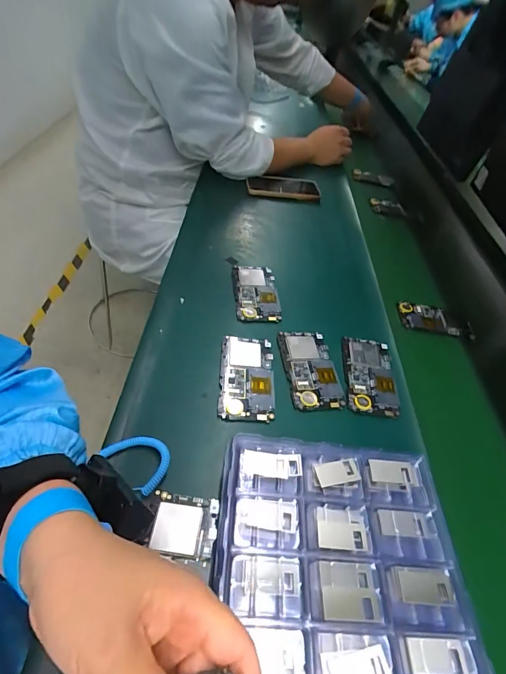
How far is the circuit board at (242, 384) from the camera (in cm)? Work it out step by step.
Edge pixels: (246, 338), (246, 420)
True size ≈ 10.3 cm
Size in pixels = 420 - 338 = 82 px
Focal length ≈ 380 px
Distance = focal length × true size / size in pixels = 380 × 10.3 / 82 = 47.7 cm
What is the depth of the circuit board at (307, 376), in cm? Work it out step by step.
Edge pixels: (301, 332), (321, 410)
True size ≈ 10.6 cm
Size in pixels = √((321 - 301)² + (410 - 332)²) = 81 px
Distance = focal length × true size / size in pixels = 380 × 10.6 / 81 = 49.7 cm
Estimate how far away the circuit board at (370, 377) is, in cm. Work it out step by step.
Edge pixels: (366, 339), (375, 415)
True size ≈ 10.3 cm
Size in pixels = √((375 - 366)² + (415 - 339)²) = 77 px
Distance = focal length × true size / size in pixels = 380 × 10.3 / 77 = 50.8 cm
